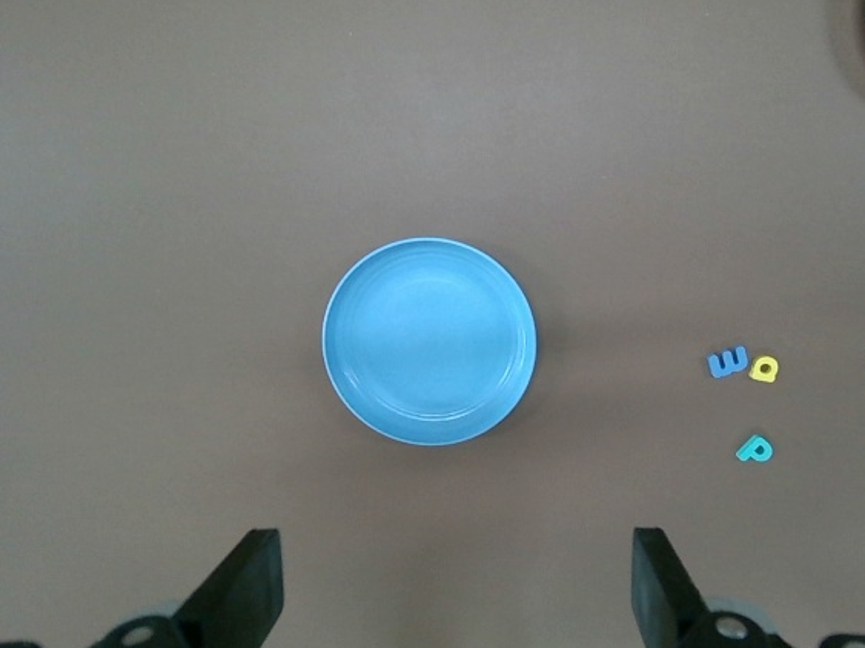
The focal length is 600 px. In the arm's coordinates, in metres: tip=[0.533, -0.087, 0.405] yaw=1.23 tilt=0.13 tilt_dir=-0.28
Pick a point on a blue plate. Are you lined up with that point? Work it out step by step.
Blue plate: pixel (432, 341)
Where the gripper would land: (481, 290)
Gap right in the picture ≈ -0.048 m
Gap up in the picture ≈ -0.049 m
Picture right, in the arm's axes = (cos(yaw), sin(yaw)) = (cos(1.23), sin(1.23)) = (0.334, 0.942)
Picture up, in the arm's axes = (-sin(yaw), cos(yaw)) = (-0.942, 0.334)
Move = gap right × picture right + gap up × picture up = -0.048 × (0.334, 0.942) + (-0.049) × (-0.942, 0.334) = (0.030, -0.062) m
Target = tip + move = (0.533, -0.087) + (0.030, -0.062) = (0.563, -0.149) m
Length of the move = √(0.030² + (-0.062)²) = 0.069 m
Lined up (within 0.02 m)? 0.069 ≥ 0.02, so no
